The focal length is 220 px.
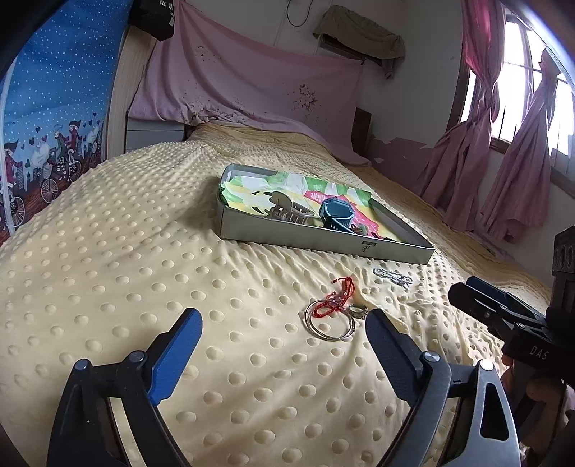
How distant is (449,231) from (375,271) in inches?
34.55

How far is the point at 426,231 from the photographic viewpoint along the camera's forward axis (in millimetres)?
747

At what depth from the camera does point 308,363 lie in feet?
0.48

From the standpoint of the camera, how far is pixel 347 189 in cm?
49.7

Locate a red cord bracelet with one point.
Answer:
(335, 298)

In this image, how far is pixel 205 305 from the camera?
155 mm

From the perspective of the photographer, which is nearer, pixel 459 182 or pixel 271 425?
pixel 271 425

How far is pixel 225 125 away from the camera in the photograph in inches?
46.14

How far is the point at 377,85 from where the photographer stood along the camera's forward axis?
4.869 feet

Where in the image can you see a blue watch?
(335, 212)

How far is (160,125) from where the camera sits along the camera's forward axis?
1.05 m

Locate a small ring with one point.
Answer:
[358, 310]

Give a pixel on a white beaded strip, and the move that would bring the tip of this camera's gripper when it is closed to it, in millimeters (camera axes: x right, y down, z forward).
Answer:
[393, 276], offset (144, 0, 134)

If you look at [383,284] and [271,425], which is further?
[383,284]

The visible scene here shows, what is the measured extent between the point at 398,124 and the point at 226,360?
1.92 metres

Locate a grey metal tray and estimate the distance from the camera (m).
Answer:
(323, 243), 0.260 m

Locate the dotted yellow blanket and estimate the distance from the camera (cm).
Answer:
(126,269), 14.7 cm

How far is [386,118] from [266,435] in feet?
6.88

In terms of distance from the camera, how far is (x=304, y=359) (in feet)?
0.49

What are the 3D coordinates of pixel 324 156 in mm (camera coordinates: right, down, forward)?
(226, -527, 1150)

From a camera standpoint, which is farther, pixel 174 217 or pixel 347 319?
pixel 174 217

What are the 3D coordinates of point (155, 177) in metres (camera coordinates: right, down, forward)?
(-0.214, -0.121, 0.311)

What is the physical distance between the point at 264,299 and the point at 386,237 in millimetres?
274
